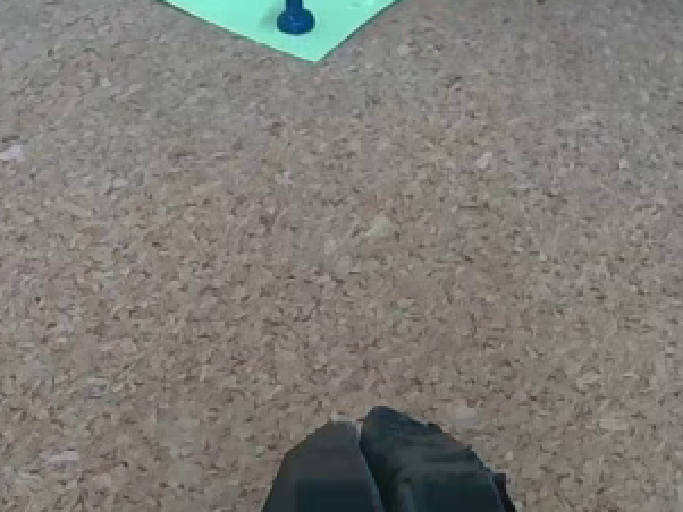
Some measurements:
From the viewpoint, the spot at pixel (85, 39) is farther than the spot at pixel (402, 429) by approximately 2.9 inches.
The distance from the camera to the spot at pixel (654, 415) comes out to 4.5 inches.
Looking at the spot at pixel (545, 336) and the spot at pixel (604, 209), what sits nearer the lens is the spot at pixel (545, 336).
